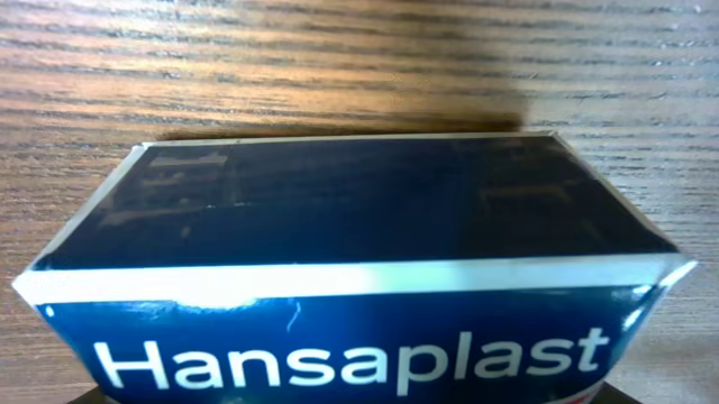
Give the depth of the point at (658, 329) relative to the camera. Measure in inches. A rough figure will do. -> 5 in
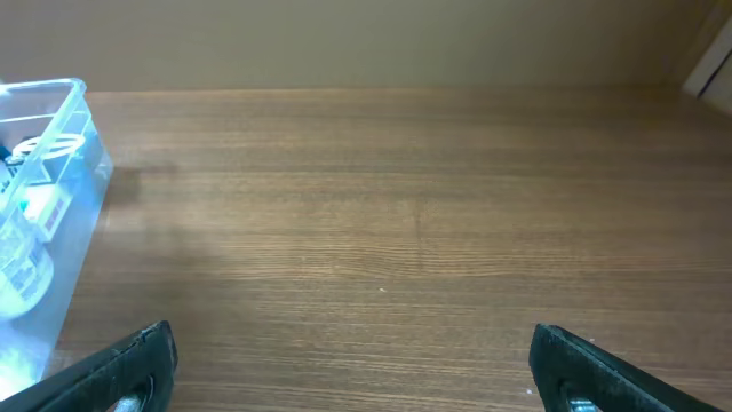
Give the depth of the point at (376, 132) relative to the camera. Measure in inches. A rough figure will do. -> 19 in
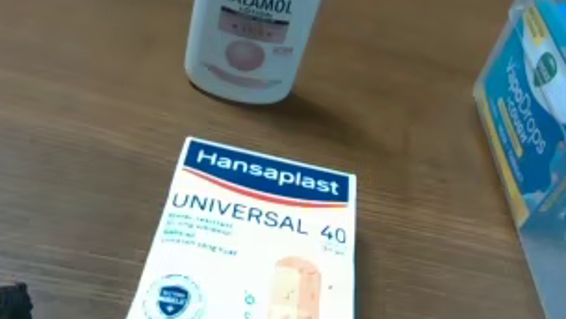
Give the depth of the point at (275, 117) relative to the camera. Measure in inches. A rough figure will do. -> 14 in
